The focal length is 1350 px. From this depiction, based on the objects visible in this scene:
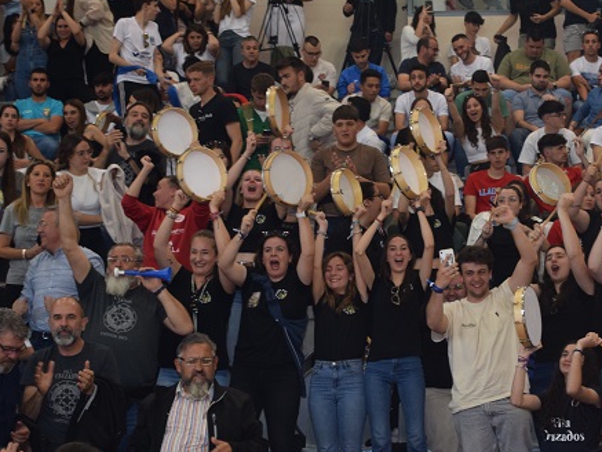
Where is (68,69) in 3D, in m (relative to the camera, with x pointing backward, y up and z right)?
(-15.20, 1.74, -2.58)

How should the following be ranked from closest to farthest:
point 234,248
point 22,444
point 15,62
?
1. point 22,444
2. point 234,248
3. point 15,62

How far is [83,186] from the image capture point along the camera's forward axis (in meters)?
11.2

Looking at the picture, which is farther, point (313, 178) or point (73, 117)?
point (73, 117)

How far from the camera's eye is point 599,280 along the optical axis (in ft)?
30.7

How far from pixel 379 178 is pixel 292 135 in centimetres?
160

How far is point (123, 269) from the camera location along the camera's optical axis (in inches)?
365

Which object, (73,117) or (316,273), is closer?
(316,273)

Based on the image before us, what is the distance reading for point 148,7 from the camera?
14989mm

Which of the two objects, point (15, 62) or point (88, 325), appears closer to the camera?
point (88, 325)

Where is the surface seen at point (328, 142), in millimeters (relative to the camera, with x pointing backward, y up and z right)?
(-12511, 772, 255)

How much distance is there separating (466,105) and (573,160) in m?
1.27

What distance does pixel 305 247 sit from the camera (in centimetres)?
941

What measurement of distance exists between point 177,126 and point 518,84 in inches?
187

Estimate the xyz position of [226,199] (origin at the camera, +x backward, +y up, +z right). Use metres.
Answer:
(-11.01, 0.22, -0.60)

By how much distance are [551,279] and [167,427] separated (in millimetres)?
2982

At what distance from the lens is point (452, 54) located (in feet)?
52.6

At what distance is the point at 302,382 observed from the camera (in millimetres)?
9219

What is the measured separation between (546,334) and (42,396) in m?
3.41

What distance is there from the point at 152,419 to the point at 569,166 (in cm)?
552

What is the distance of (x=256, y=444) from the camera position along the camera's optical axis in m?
8.07

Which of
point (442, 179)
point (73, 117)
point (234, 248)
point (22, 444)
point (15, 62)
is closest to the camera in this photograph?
point (22, 444)

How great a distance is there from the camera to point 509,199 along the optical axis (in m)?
9.64
